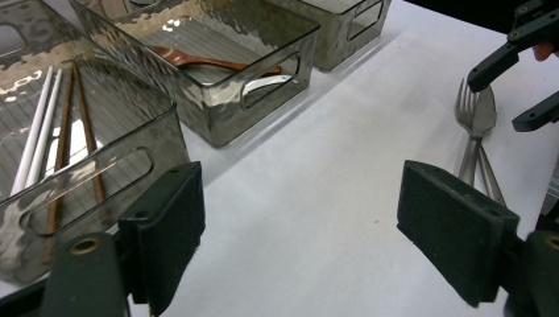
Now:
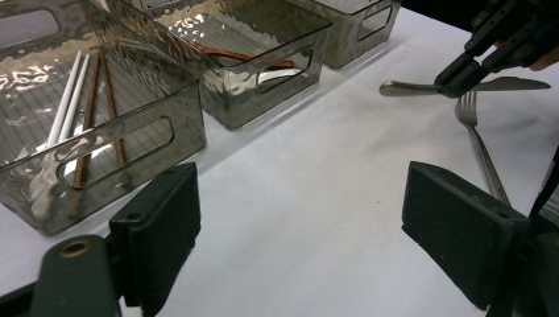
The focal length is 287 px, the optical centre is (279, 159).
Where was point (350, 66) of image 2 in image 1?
[341, 67]
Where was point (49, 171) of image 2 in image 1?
[14, 222]
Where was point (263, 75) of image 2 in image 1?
[249, 85]
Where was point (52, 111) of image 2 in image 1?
[21, 134]
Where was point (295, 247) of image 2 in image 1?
[291, 280]
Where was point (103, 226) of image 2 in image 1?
hidden
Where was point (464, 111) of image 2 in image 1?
[464, 113]
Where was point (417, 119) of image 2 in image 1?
[414, 123]
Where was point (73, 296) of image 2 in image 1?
on the gripper
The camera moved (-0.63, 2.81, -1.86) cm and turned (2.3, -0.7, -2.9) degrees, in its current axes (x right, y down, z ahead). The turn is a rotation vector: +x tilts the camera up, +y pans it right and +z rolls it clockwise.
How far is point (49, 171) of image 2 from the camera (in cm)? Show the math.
Same point in image 1: (14, 222)
Lens distortion: small
Corrected for the turn = (14, 222) rotated by (-2.3, 0.7, 2.9) degrees = (15, 220)
Parallax in y = 220 - 171 = 49 px
Pixels from centre = 220 - 159 = 61 px
Depth = (focal length · move down - pixels from centre · move ahead) / parallax = (287 · 2.81 - 61 · (-1.86)) / 49 = (806.47 - (-113.46)) / 49 = 919.93 / 49 = 18.8 cm
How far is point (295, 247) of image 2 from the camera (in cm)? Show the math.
Same point in image 1: (291, 280)
Lens distortion: small
Corrected for the turn = (291, 280) rotated by (-2.3, 0.7, 2.9) degrees = (288, 294)
Parallax in y = 294 - 247 = 47 px
Pixels from centre = 294 - 159 = 135 px
Depth = (focal length · move down - pixels from centre · move ahead) / parallax = (287 · 2.81 - 135 · (-1.86)) / 47 = (806.47 - (-251.1)) / 47 = 1057.57 / 47 = 22.5 cm
